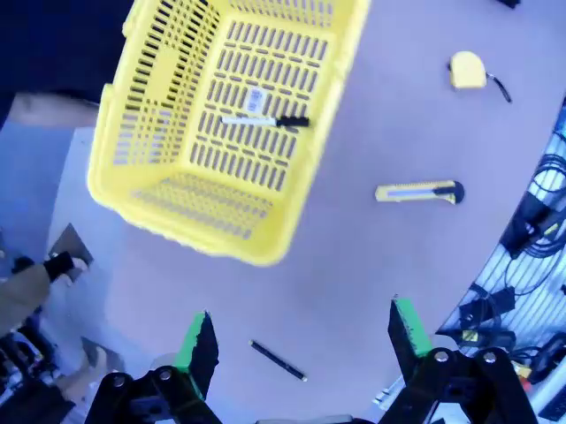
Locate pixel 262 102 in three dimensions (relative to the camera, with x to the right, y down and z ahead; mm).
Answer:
(-29, -170, 473)

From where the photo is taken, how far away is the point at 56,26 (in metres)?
0.321

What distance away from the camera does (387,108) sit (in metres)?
0.450

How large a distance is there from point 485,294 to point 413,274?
0.257 metres

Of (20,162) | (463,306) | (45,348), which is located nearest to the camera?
(463,306)

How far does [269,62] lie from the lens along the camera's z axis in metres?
0.460

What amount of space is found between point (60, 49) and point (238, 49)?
29.0cm

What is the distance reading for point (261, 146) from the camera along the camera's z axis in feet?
1.609

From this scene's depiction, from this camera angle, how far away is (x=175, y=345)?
1.995 ft

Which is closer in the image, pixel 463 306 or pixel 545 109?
pixel 545 109

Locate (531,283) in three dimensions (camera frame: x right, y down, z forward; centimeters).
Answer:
(61.0, 17.0, 59.4)

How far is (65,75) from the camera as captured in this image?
0.415 m

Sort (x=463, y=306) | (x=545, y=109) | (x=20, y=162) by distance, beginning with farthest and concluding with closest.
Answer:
(x=20, y=162) → (x=463, y=306) → (x=545, y=109)

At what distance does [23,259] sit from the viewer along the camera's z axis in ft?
5.991

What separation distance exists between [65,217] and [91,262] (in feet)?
1.095

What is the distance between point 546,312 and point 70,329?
2.633 meters

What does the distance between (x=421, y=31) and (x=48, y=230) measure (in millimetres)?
2255

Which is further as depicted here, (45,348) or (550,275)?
(45,348)

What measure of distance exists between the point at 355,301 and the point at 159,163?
38.9cm

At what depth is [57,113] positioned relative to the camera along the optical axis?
48.3cm

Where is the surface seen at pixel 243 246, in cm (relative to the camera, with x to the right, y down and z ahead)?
(-4.0, 3.6, 33.6)

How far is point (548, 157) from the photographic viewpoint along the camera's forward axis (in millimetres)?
525

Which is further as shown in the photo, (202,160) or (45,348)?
(45,348)
